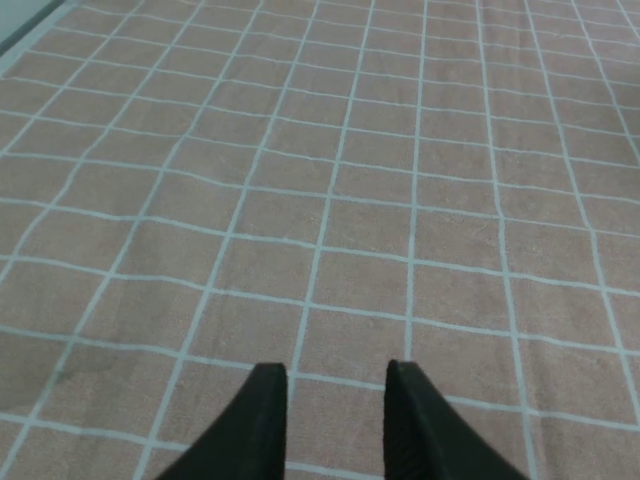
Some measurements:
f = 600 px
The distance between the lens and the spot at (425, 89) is 444mm.
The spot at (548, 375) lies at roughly 263mm from the camera.
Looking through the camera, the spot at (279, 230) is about 321mm away.
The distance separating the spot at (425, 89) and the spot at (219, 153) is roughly 168mm.
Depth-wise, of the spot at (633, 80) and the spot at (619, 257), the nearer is the spot at (619, 257).
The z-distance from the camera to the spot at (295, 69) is 454mm.
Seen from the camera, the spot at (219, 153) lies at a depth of 368mm.
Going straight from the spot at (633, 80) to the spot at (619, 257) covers 222mm.
